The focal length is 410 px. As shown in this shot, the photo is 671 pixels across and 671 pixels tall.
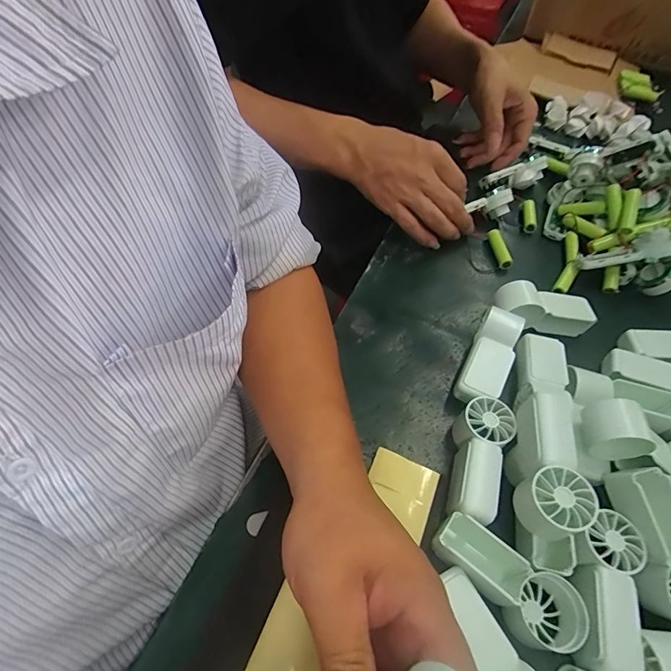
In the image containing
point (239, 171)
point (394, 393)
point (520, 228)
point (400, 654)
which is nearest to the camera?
point (400, 654)

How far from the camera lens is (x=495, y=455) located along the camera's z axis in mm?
301

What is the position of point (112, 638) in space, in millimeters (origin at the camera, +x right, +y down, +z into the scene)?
(-143, 195, 266)

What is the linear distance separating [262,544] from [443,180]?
375mm

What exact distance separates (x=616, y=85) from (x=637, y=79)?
0.145 ft

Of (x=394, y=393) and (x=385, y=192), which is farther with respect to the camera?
(x=385, y=192)

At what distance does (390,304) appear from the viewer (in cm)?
41.1

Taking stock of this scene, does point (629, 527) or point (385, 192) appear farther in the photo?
point (385, 192)

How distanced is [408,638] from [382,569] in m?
0.028

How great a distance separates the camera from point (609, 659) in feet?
0.783

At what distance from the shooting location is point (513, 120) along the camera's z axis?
53.6cm

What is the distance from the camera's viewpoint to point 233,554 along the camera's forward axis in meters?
0.275

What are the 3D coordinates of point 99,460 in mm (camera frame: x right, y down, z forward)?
(-119, 63, 209)

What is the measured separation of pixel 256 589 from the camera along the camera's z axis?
0.264 m

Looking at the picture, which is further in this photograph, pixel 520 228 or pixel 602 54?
pixel 602 54

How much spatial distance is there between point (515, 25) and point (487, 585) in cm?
107.4

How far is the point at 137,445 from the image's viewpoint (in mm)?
225

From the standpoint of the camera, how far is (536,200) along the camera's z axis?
0.536m

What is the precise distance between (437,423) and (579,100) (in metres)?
0.627

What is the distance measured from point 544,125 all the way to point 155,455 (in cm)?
72.6

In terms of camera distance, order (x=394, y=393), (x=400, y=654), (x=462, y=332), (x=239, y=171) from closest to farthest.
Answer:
(x=400, y=654) < (x=239, y=171) < (x=394, y=393) < (x=462, y=332)

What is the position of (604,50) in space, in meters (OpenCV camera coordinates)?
(0.518, -0.549, 0.799)

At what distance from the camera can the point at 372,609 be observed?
184 millimetres
